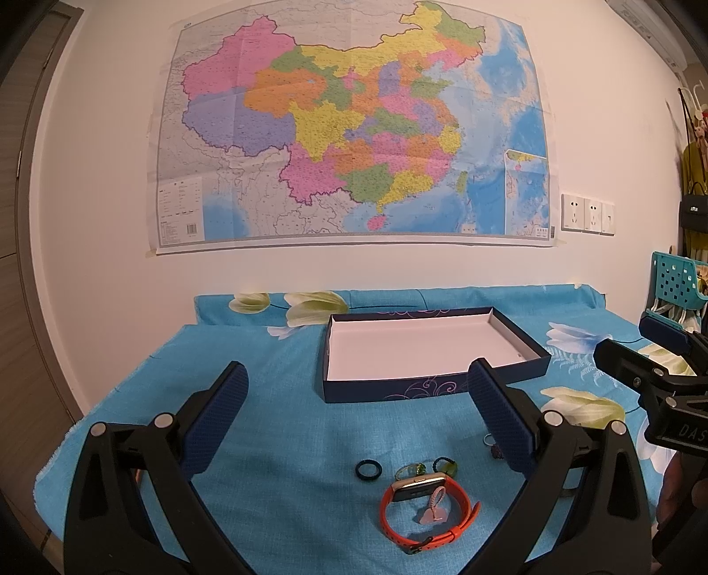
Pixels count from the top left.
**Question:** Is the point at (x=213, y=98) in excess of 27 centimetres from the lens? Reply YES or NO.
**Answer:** YES.

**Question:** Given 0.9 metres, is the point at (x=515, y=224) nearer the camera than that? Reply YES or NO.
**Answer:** YES.

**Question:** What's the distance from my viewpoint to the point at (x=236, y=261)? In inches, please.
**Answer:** 20.4 inches.

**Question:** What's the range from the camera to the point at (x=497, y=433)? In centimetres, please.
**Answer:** 7.4 centimetres.

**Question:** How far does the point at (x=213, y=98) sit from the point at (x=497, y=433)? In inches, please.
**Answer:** 26.4 inches.

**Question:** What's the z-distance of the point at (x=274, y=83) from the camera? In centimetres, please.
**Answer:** 42.1 centimetres.

